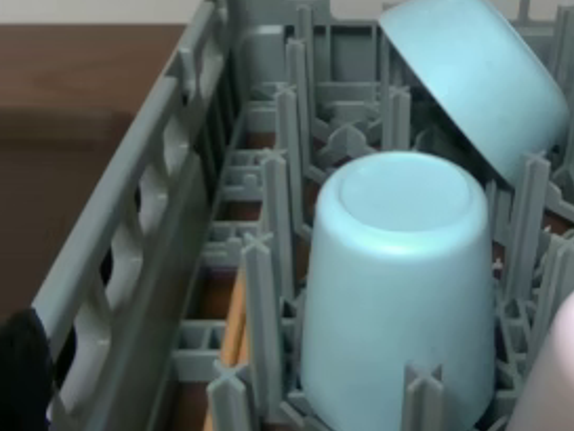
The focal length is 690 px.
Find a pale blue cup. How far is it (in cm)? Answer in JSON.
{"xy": [402, 244], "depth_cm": 20.4}
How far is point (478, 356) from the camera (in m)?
0.23
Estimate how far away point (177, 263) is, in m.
0.30
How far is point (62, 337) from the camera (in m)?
0.19
